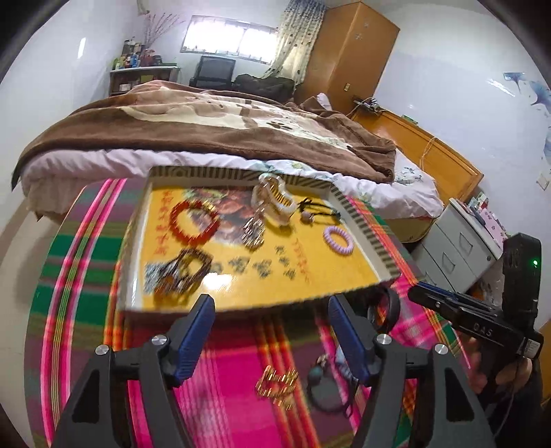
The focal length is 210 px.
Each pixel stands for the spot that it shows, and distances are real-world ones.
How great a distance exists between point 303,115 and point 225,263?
1677 millimetres

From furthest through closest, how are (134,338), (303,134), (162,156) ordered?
(303,134) → (162,156) → (134,338)

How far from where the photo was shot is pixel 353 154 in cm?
104.3

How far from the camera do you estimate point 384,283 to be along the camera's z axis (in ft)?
0.777

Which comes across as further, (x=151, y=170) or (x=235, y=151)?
(x=235, y=151)

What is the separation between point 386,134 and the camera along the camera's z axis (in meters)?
1.517

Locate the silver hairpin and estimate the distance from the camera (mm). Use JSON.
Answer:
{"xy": [253, 232], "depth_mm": 270}

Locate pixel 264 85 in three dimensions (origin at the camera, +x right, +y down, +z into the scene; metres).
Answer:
(-0.097, -1.706, 1.871)

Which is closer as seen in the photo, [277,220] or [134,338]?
[134,338]

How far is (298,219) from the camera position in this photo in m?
0.322

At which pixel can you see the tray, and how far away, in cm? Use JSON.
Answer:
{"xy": [362, 226], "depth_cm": 32.5}

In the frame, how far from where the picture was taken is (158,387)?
48 millimetres

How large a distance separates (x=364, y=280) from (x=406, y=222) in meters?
0.778

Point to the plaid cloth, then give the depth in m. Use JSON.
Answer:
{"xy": [224, 396], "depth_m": 0.132}

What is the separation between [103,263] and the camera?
0.174 metres

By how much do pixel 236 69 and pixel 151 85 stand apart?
134.5 cm

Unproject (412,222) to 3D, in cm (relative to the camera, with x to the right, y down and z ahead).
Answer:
(67.1, -9.2, 86.0)

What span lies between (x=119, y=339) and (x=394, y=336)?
30.1 cm

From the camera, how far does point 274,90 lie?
74.62 inches

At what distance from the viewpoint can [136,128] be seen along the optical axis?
1.620 ft

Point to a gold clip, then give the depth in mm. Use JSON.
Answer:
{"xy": [277, 381], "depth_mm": 154}
